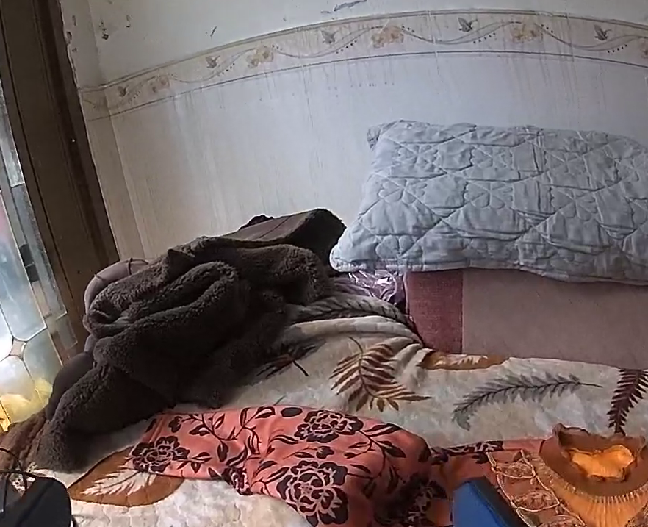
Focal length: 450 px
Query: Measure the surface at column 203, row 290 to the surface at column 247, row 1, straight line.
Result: approx. 74.0 centimetres
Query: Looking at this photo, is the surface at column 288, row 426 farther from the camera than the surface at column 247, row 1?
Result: no
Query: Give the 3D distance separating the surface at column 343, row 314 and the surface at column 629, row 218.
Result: approx. 50.8 centimetres
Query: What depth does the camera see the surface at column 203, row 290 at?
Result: approx. 67.8 centimetres
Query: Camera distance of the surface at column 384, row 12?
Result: approx. 88.0 centimetres
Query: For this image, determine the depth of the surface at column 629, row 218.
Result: approx. 57.2 centimetres
